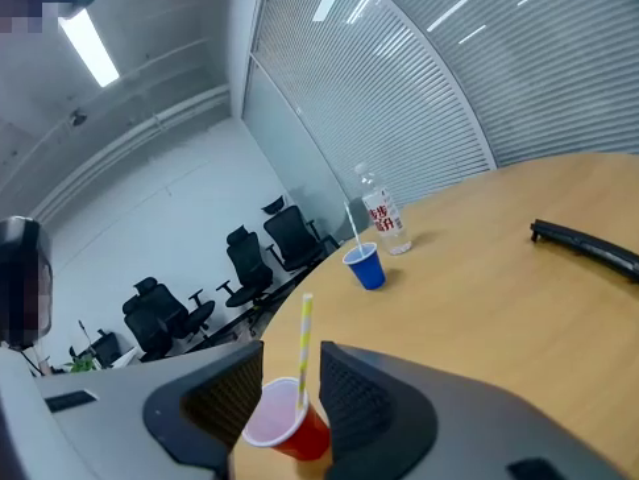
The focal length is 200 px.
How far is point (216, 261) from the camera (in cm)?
256.8
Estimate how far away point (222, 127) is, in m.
2.496
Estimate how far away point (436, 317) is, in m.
0.232
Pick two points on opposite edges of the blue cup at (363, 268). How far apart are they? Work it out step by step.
True span ≈ 9.6 cm
Endpoints: (357, 246), (370, 289)
Span in pixels = √((370 - 357)² + (289 - 246)²) = 45 px
